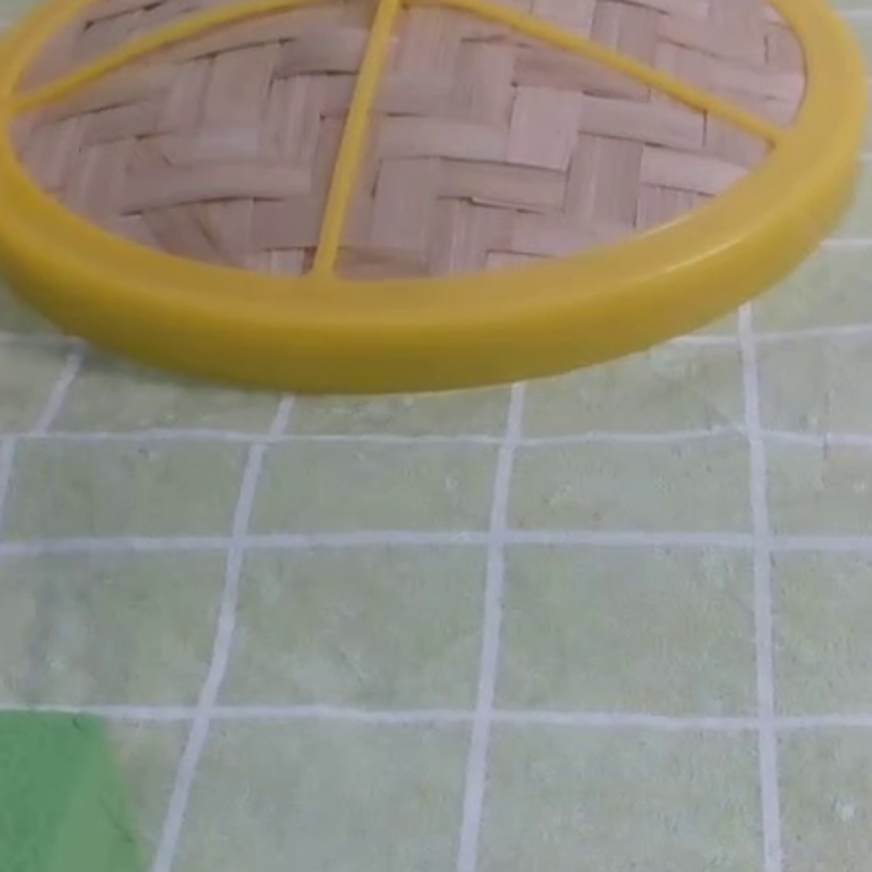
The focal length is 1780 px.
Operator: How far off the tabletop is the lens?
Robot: about 8.5 inches
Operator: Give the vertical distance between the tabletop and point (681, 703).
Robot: about 0.0 inches
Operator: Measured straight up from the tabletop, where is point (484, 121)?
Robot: about 1.2 inches
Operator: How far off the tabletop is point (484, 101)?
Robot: about 1.2 inches
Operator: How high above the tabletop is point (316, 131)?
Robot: about 1.2 inches
